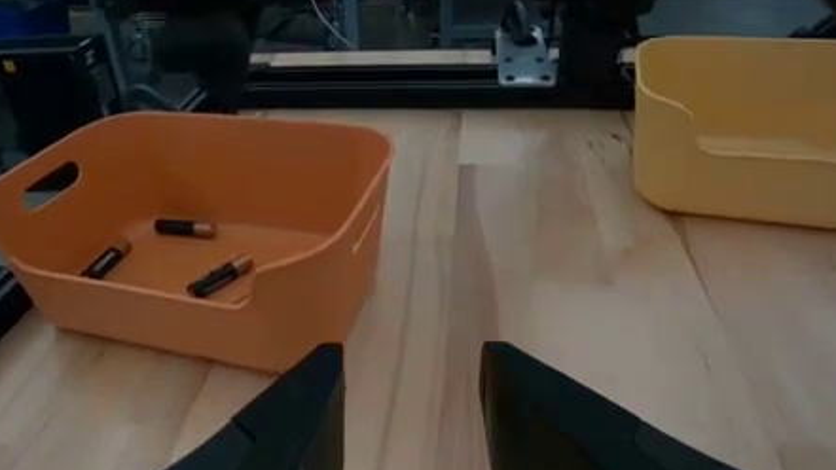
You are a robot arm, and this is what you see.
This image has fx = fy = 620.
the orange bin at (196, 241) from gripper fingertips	320 millimetres
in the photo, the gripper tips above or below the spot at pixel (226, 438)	above
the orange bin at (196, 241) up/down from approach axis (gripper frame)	70 millimetres down
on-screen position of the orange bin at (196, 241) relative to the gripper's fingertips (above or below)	above
